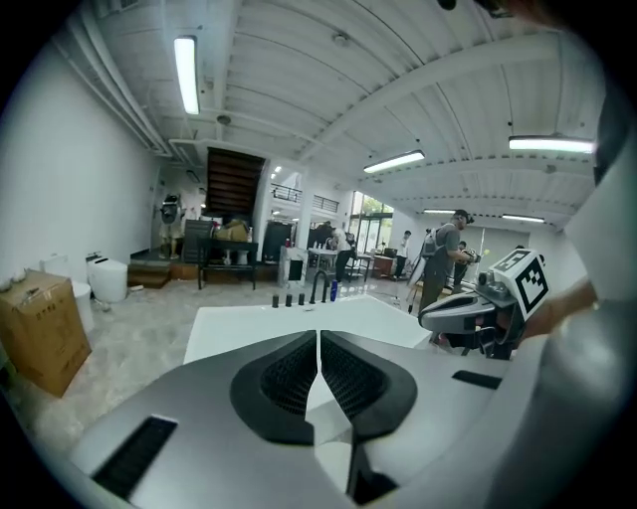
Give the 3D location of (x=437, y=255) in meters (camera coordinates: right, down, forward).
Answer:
(1.383, -0.013, 1.449)

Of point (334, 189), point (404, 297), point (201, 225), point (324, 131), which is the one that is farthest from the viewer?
point (334, 189)

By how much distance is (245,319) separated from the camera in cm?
81.8

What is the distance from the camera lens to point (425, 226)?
497.9cm

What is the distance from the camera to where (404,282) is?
15.680ft

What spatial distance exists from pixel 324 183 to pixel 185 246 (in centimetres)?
441.0

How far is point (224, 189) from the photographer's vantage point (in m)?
3.565

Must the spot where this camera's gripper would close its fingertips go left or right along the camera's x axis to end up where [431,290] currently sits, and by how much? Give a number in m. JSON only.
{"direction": "right", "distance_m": 1.368}

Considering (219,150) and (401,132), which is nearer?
(401,132)

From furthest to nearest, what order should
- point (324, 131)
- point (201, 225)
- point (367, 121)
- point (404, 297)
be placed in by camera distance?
1. point (404, 297)
2. point (201, 225)
3. point (324, 131)
4. point (367, 121)

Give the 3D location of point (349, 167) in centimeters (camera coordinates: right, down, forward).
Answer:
(84.8, -227.7, 343.2)

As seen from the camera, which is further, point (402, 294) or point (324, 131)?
point (402, 294)

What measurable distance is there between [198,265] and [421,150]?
4009 millimetres

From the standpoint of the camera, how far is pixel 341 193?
5.039m

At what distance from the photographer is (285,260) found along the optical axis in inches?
118.66

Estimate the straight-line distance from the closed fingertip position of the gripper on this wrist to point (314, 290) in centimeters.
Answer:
108.5

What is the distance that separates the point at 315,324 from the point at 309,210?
2.988 meters

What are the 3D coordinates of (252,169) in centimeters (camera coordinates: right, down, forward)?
(-163.9, -225.3, 336.8)

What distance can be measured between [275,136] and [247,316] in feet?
10.500

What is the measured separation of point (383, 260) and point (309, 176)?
365.7 cm

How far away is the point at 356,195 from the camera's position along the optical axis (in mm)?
5017

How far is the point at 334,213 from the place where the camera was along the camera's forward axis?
16.528 ft

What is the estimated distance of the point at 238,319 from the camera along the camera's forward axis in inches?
31.55

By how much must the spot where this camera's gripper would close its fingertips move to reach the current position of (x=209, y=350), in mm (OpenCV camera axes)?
(-475, 356, 403)

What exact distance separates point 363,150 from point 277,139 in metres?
1.771

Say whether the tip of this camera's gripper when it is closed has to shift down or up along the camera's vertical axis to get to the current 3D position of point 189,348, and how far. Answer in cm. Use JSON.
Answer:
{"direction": "down", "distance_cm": 34.2}

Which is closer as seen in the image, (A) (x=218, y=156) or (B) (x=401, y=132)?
(B) (x=401, y=132)
